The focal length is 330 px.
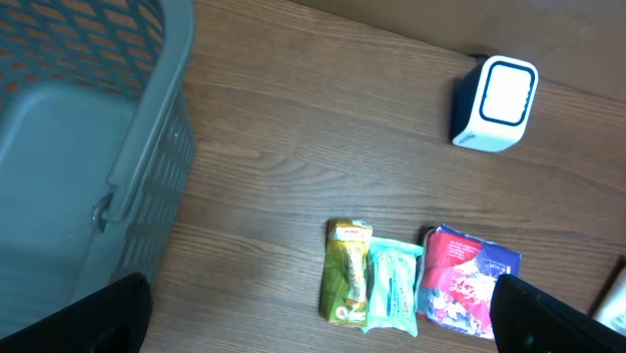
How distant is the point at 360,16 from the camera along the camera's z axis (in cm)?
52.0

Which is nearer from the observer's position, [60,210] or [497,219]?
[60,210]

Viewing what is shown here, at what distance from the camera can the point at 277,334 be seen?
43.6 cm

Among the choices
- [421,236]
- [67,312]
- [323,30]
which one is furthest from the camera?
[323,30]

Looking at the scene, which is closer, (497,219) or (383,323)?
(383,323)

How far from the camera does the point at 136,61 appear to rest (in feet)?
1.05

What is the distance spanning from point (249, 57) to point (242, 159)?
15.9 cm

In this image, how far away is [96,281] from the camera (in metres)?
0.20

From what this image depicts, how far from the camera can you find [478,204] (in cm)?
50.8

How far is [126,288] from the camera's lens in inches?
3.36

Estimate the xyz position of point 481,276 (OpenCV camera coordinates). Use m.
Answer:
(0.222, 0.131, 0.425)

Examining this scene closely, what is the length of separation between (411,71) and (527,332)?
51.5 centimetres

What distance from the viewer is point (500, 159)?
1.729 ft

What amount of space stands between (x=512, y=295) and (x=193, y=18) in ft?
0.70

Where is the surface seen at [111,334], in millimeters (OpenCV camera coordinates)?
(-50, 39, 80)

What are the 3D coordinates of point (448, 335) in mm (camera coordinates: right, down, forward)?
(197, 231, 468)

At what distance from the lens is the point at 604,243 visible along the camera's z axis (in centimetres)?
52.8

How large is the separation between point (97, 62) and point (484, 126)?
492mm

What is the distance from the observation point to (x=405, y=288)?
1.465 ft

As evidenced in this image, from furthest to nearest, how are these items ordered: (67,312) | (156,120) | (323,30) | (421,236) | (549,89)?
(549,89), (323,30), (421,236), (156,120), (67,312)

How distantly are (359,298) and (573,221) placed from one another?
0.40 metres

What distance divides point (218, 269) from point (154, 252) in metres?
0.10

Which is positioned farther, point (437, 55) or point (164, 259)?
point (437, 55)
